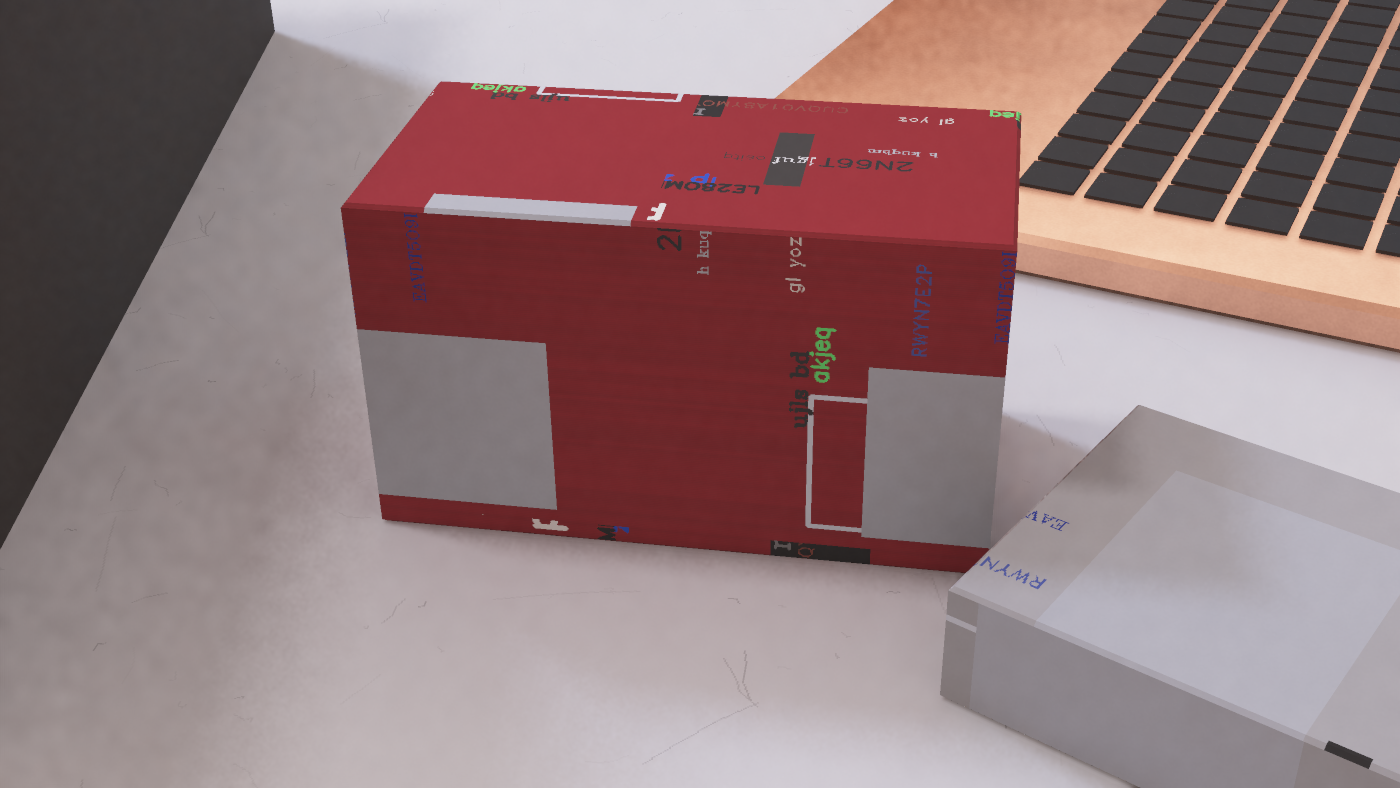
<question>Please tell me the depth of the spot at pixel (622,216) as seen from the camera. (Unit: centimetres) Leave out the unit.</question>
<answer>32.5</answer>
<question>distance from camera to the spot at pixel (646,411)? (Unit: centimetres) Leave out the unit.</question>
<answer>34.4</answer>
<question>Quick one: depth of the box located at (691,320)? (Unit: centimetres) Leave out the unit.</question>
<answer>33.2</answer>
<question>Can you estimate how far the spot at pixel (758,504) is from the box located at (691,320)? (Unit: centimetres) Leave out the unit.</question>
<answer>4.4</answer>
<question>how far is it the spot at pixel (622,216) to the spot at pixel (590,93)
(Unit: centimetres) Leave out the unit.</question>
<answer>6.2</answer>
